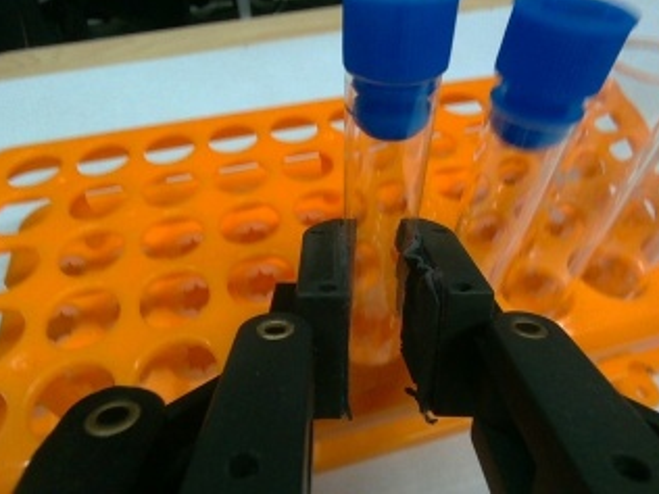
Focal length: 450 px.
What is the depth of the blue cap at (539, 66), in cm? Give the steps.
Actual size ≈ 1.3 cm
Edges: (498, 54), (600, 84)
Apparent size = √((600 - 498)² + (84 - 54)²) = 106 px
Distance from the camera = focal length × actual size / apparent size = 450 × 1.3 / 106 = 5.5 cm
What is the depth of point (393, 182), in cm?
7.3
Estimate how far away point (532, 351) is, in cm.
6.6
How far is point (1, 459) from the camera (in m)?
0.091
